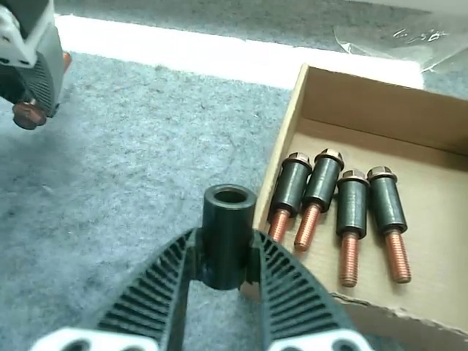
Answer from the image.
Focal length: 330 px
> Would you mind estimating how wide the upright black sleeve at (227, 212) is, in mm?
That'd be about 17mm.
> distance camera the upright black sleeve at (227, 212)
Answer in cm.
Looks like 11.0cm.
